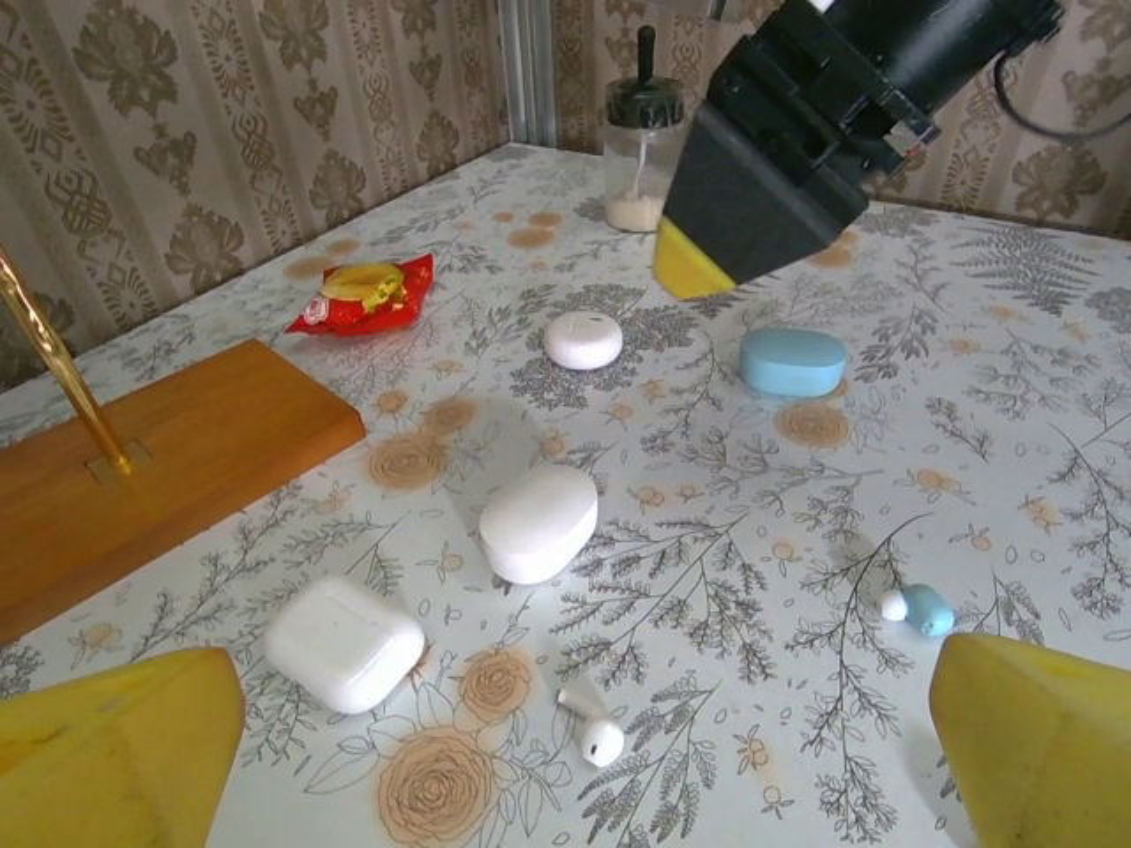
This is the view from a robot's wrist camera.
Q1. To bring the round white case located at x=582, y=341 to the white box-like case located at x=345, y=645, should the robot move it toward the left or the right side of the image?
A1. left

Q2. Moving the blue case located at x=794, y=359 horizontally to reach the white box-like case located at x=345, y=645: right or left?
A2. left

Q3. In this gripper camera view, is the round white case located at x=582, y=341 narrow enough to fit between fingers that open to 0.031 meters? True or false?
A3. False

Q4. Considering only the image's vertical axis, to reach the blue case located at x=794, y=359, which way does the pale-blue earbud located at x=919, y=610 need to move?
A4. up

